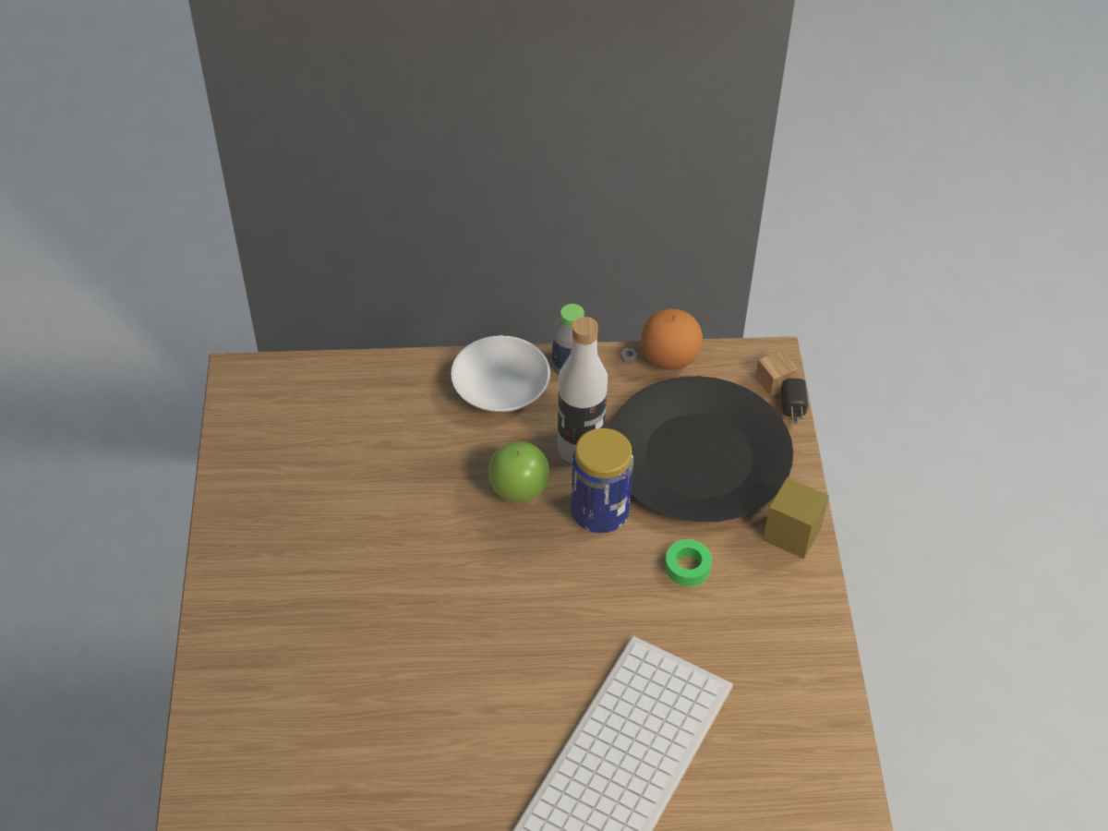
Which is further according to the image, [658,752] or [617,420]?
[617,420]

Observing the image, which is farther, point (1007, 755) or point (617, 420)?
point (1007, 755)

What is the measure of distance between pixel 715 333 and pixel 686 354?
2.036ft

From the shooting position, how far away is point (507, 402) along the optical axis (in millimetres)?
2122

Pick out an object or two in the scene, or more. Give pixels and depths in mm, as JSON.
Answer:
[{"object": "block", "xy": [795, 517], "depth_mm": 1927}, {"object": "plug", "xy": [794, 398], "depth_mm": 2094}]

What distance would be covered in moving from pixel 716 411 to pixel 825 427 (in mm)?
968

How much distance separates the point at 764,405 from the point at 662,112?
0.508 m

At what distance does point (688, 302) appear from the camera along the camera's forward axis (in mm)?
2665

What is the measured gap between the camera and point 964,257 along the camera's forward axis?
10.896 feet

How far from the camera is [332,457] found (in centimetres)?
206.5

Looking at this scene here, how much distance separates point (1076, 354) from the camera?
3.156 meters

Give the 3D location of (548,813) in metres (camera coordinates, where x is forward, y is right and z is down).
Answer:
(1.742, -0.005, 0.431)

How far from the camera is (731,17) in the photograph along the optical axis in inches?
87.43

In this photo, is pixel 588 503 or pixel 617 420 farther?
pixel 617 420

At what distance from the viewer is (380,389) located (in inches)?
84.18

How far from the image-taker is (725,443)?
2082 millimetres

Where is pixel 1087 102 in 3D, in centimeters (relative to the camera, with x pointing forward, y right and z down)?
(363.6, 120.3, -70.7)

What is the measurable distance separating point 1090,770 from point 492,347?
1.232 meters
